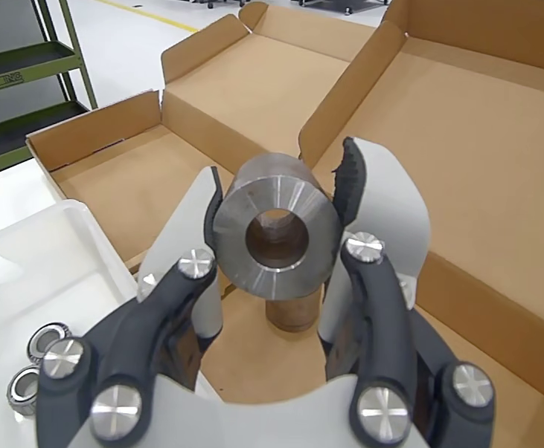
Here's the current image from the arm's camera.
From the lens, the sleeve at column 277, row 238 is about 118 mm away.
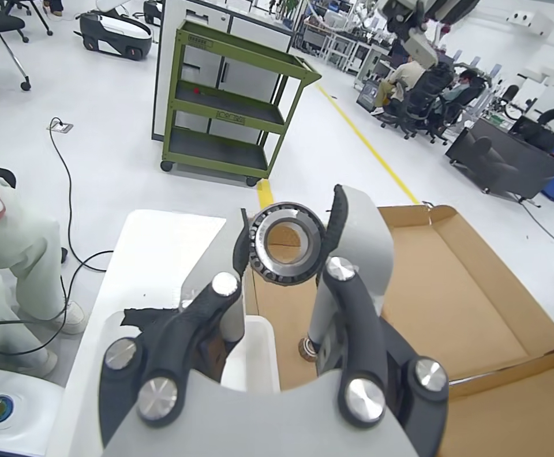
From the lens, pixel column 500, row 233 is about 2232 mm away.
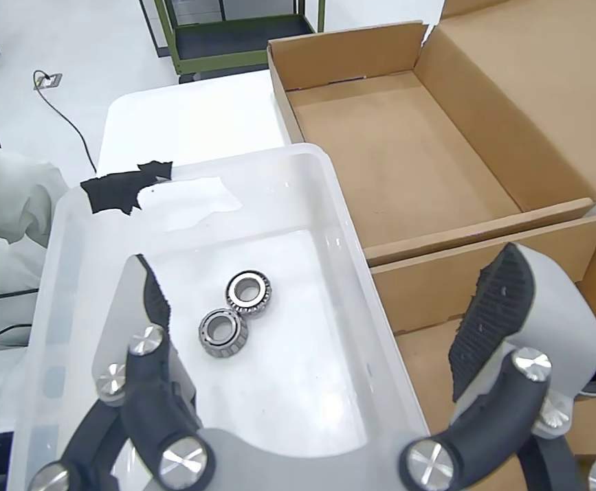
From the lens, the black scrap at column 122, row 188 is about 246 mm away.
